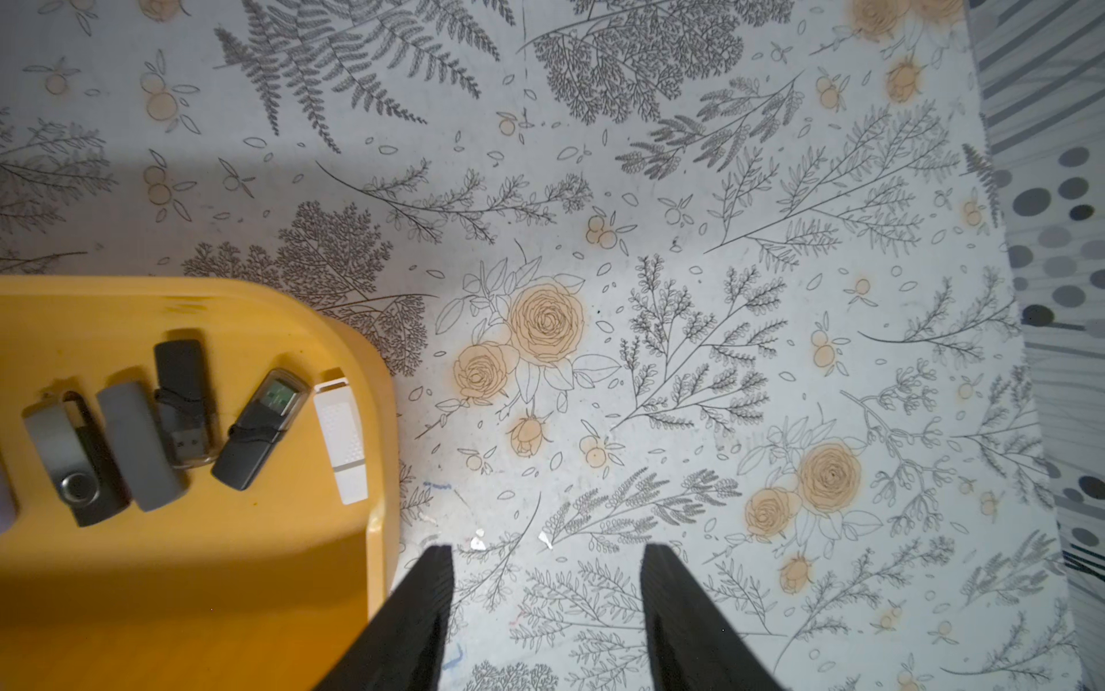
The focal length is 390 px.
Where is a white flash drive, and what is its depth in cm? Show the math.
Position in the image: (335, 404)
Edges: (329, 381), (360, 500)
Apparent size = sqrt((360 - 329)**2 + (500 - 381)**2) = 123 px
True size ~ 5.5 cm
Depth = focal length * true size / apparent size = 390 * 5.5 / 123 = 17.4 cm
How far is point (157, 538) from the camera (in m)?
0.184
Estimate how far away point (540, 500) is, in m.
0.205
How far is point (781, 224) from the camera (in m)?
0.211
